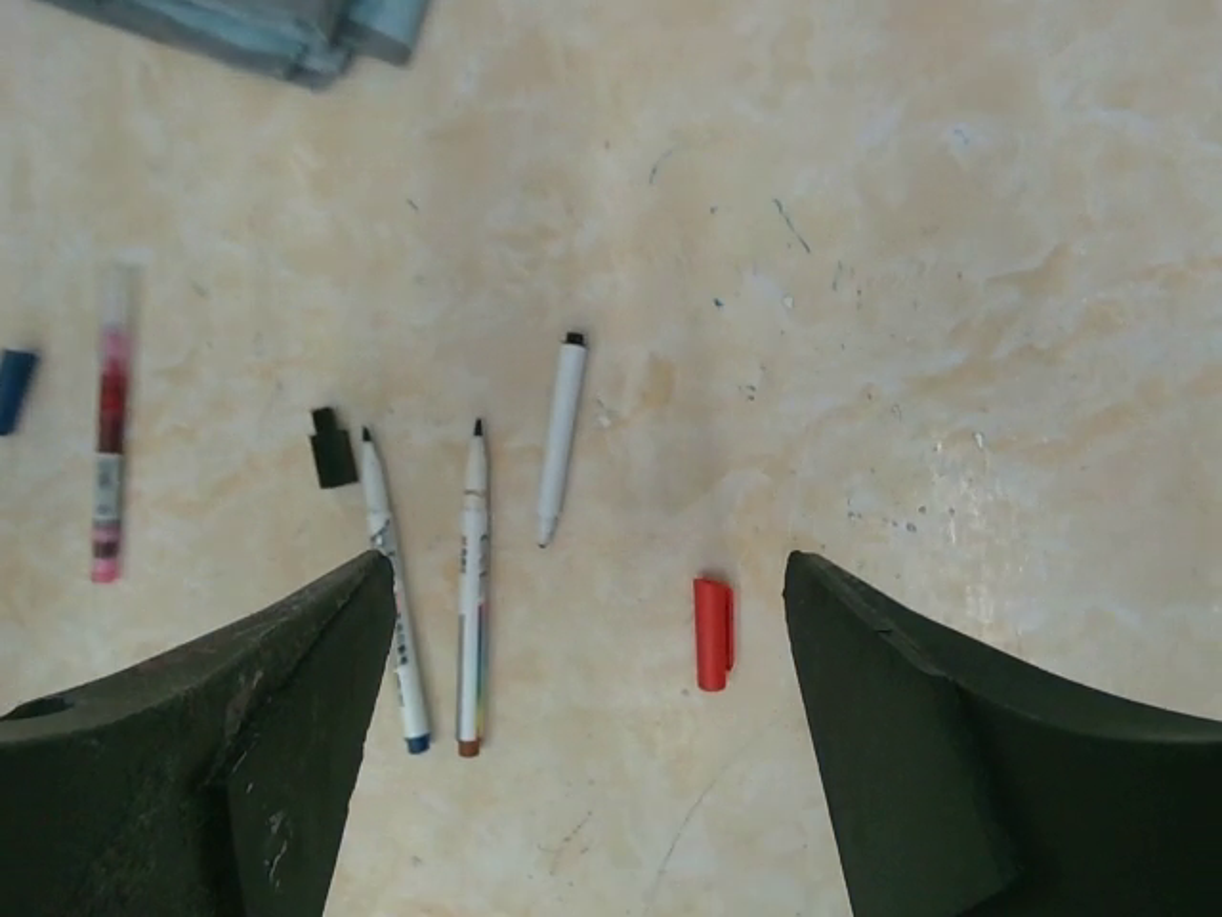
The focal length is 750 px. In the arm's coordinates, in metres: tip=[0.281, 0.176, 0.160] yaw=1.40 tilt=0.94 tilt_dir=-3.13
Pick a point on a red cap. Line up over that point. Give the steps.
Red cap: at (715, 597)
Spot straight below the gripper: (682, 533)
Error right in the picture ~ 0.012 m
Error up in the picture ~ -0.023 m
Picture right, in the arm's axes = (cos(yaw), sin(yaw)) = (cos(1.40), sin(1.40)) = (0.170, 0.985)
Picture up, in the arm's axes = (-sin(yaw), cos(yaw)) = (-0.985, 0.170)
Move = error right * picture right + error up * picture up = 0.012 * (0.170, 0.985) + (-0.023) * (-0.985, 0.170) = (0.025, 0.008) m
Goal = tip + move = (0.281, 0.176) + (0.025, 0.008) = (0.306, 0.184) m
Distance to move = sqrt(0.025**2 + 0.008**2) = 0.026 m
Lined up before moving (within 0.02 m)? 0.026 >= 0.02, so no
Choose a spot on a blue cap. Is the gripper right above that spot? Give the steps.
Blue cap: at (20, 363)
Spot straight below the gripper: (682, 533)
Error right in the picture ~ -0.305 m
Error up in the picture ~ 0.072 m
Picture right, in the arm's axes = (cos(yaw), sin(yaw)) = (cos(1.40), sin(1.40)) = (0.170, 0.985)
Picture up, in the arm's axes = (-sin(yaw), cos(yaw)) = (-0.985, 0.170)
Move = error right * picture right + error up * picture up = -0.305 * (0.170, 0.985) + 0.072 * (-0.985, 0.170) = (-0.123, -0.288) m
Goal = tip + move = (0.281, 0.176) + (-0.123, -0.288) = (0.158, -0.112) m
Distance to move = sqrt((-0.123)**2 + (-0.288)**2) = 0.313 m
Lined up (within 0.02 m)? 0.313 >= 0.02, so no
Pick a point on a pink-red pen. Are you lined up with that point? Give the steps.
Pink-red pen: at (121, 277)
Spot straight below the gripper: (682, 533)
Error right in the picture ~ -0.255 m
Error up in the picture ~ 0.111 m
Picture right, in the arm's axes = (cos(yaw), sin(yaw)) = (cos(1.40), sin(1.40)) = (0.170, 0.985)
Picture up, in the arm's axes = (-sin(yaw), cos(yaw)) = (-0.985, 0.170)
Move = error right * picture right + error up * picture up = -0.255 * (0.170, 0.985) + 0.111 * (-0.985, 0.170) = (-0.153, -0.232) m
Goal = tip + move = (0.281, 0.176) + (-0.153, -0.232) = (0.128, -0.056) m
Distance to move = sqrt((-0.153)**2 + (-0.232)**2) = 0.278 m
Lined up (within 0.02 m)? 0.278 >= 0.02, so no
